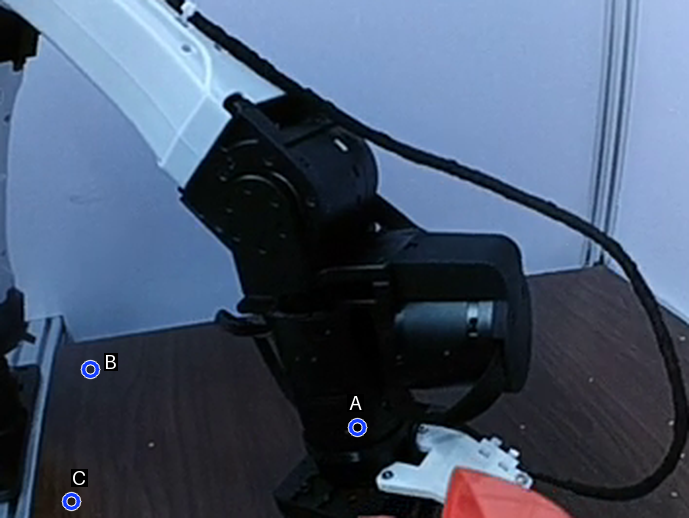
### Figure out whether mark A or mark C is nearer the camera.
mark A

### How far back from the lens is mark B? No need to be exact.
63 centimetres

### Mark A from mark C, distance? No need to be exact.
28 centimetres

